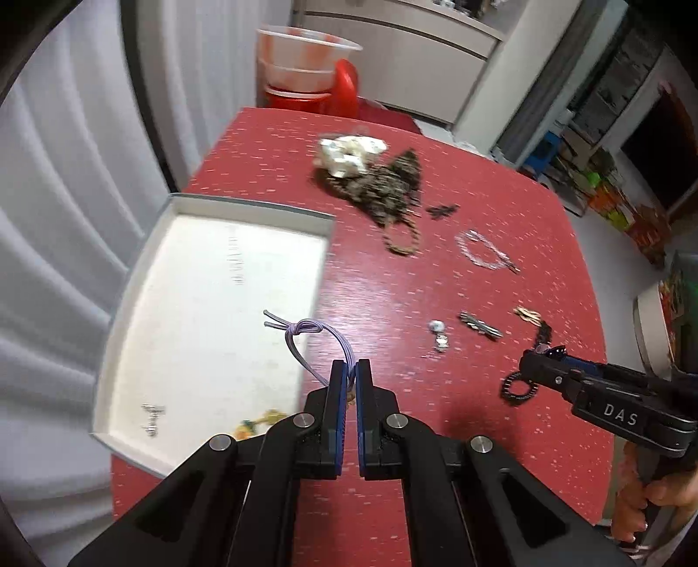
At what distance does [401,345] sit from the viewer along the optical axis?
0.892ft

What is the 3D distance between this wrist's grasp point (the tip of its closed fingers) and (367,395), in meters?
0.037

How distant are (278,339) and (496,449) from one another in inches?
8.55

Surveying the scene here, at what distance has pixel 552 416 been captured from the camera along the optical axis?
0.268 meters

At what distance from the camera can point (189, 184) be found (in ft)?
1.006

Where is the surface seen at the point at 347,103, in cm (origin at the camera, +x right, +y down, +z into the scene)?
(-1.1, -57.2, 64.0)

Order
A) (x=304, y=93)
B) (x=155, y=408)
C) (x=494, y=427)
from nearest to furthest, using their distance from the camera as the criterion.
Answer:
1. (x=155, y=408)
2. (x=494, y=427)
3. (x=304, y=93)

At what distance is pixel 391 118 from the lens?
884 mm

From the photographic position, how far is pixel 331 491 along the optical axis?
202mm

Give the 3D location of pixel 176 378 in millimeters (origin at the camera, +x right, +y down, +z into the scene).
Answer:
(-167, 77, 211)

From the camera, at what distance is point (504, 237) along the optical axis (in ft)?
1.231

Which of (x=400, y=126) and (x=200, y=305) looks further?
(x=400, y=126)

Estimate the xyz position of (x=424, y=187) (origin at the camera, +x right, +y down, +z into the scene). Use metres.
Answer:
(0.114, -0.170, 0.380)

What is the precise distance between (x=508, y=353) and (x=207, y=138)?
0.821m

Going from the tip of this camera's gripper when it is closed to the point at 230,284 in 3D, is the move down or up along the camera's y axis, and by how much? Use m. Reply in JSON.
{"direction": "up", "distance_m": 0.049}

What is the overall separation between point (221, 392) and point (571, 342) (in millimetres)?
489

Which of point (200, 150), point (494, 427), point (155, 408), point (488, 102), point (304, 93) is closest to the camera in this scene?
point (155, 408)

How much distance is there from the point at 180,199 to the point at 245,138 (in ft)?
0.585

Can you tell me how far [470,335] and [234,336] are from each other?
0.256 m

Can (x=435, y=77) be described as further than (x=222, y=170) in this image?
Yes

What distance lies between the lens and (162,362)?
0.700 feet

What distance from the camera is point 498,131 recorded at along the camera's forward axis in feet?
4.297

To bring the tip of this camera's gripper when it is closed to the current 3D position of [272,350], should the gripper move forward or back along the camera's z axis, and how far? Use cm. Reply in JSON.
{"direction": "forward", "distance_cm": 11.2}

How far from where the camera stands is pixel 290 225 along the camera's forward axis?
29.3cm

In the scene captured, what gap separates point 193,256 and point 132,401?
173 millimetres

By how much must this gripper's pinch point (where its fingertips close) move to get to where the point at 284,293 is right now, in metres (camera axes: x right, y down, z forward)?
(-0.067, -0.039, 0.136)

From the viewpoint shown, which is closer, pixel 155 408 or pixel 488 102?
pixel 155 408
